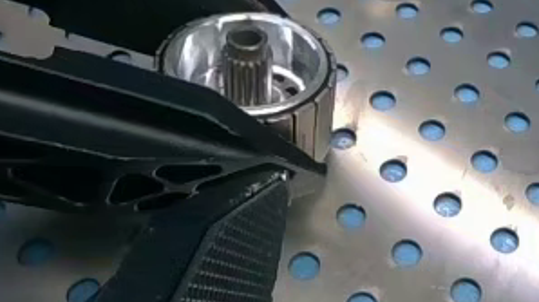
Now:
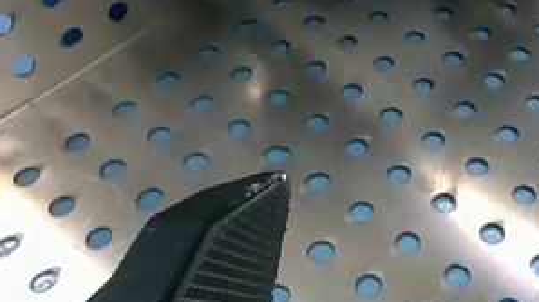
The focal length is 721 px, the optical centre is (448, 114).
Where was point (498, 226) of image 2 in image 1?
[400, 163]
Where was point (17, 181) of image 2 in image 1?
out of view
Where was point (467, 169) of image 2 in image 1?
[371, 102]
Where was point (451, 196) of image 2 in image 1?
[351, 131]
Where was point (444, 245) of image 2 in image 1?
[338, 183]
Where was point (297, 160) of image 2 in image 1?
hidden
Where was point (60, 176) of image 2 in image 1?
out of view
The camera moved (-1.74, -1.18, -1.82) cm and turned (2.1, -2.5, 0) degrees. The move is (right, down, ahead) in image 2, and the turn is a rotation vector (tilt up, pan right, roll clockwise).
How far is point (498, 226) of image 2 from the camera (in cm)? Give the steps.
In image 1: (400, 163)
Lens distortion: small
Without the rotation = (400, 163) rotated by (-2.1, 2.5, 0) degrees = (431, 190)
Parallax in x = 431 − 498 = -67 px
Pixels from centre = 431 − 448 = -17 px
Depth = (focal length × move right − pixels from centre × move ahead) ÷ parallax = (721 × (-1.74) − (-17) × (-1.82)) ÷ (-67) = (-1254.54 − 30.94) ÷ (-67) = -1285.48 ÷ (-67) = 19.2 cm
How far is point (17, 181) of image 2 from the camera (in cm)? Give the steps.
In image 1: out of view, so can't triangulate
Estimated depth ≈ 19.5 cm
